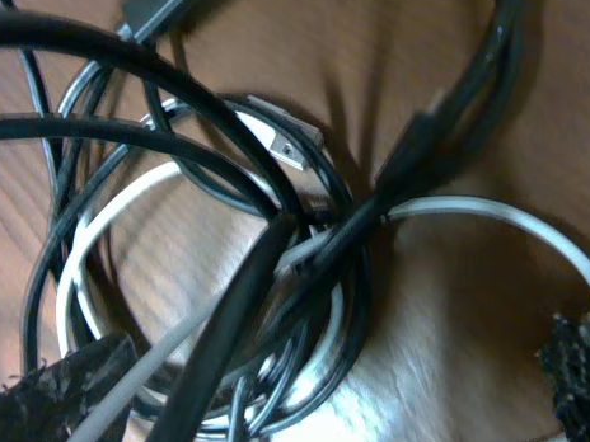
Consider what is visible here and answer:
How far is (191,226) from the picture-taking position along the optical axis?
14.1 centimetres

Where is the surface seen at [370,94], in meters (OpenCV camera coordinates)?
(0.021, -0.036, 0.114)

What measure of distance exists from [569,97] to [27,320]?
7.81 inches

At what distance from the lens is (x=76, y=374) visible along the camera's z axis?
7.8cm

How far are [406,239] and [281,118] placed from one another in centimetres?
5.0

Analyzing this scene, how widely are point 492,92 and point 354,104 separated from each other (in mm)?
37

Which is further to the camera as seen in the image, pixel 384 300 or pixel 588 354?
pixel 384 300

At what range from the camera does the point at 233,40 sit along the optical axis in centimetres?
13.4

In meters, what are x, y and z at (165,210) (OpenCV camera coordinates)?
(-0.044, -0.004, 0.146)

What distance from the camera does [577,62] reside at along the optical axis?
9.2cm

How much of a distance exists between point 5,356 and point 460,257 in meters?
0.188

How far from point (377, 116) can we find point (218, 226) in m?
0.061

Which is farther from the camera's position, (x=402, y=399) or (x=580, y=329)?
(x=402, y=399)

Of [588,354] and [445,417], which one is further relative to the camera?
[445,417]

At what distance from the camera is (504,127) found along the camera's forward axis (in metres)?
0.099

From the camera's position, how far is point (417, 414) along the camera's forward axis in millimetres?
108

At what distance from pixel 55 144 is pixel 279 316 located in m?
0.117

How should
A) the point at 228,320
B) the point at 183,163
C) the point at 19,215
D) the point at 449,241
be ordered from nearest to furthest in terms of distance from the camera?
the point at 228,320 → the point at 449,241 → the point at 183,163 → the point at 19,215

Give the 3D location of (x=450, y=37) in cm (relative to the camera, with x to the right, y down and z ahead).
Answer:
(4.1, -4.8, 10.5)

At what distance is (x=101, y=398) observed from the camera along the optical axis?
3.40 inches

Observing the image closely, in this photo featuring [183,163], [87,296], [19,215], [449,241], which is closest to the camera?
[449,241]

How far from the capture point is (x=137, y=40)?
0.147 metres

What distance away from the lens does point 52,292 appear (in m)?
0.170
